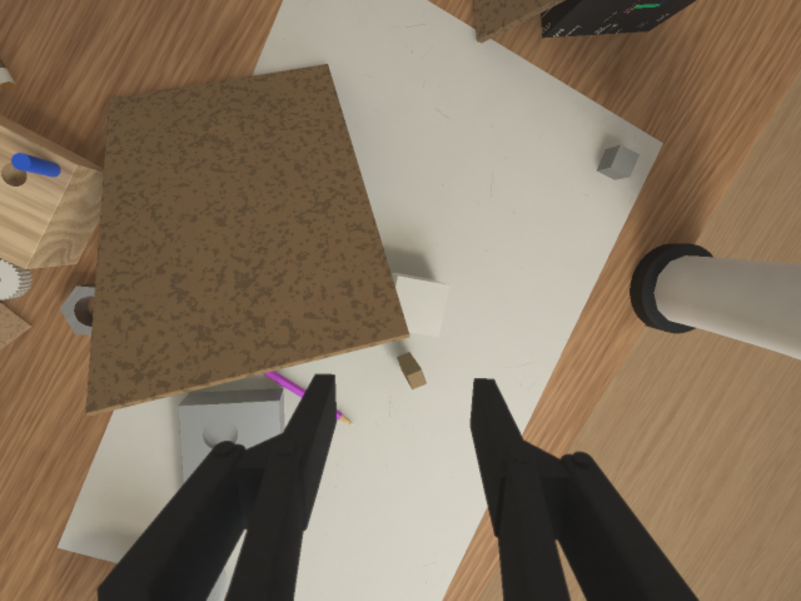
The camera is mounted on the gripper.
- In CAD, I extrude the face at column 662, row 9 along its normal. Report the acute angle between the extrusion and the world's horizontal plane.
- 0 deg
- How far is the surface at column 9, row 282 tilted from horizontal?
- 0 deg
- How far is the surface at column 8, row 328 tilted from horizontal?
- 31 deg
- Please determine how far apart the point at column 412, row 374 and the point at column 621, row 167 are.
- 27 cm
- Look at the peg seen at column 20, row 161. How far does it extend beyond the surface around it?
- 3 cm
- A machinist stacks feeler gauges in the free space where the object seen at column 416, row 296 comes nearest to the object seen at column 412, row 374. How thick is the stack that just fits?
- 3 cm
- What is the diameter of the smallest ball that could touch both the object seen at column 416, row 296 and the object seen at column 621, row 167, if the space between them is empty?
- 19 cm
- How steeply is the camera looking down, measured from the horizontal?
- 78 deg
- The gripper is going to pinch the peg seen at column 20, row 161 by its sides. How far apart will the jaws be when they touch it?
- 1 cm
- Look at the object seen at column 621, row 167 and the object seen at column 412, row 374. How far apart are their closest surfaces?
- 25 cm
